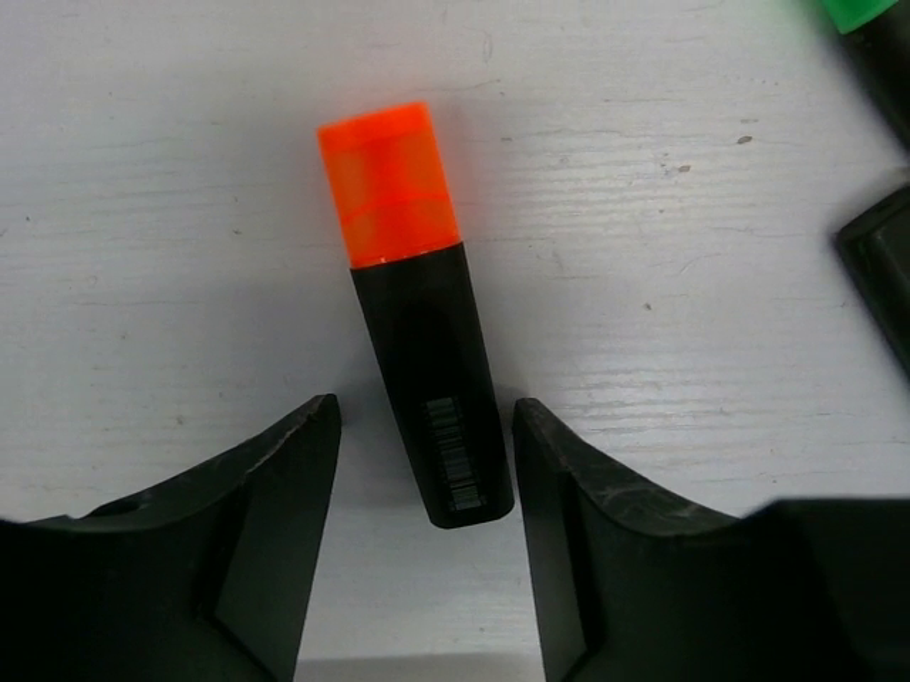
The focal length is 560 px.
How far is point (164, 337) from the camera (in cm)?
14.9
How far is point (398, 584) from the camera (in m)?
0.166
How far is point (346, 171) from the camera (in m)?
0.123
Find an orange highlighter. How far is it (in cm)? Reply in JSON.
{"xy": [384, 164], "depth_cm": 12.2}
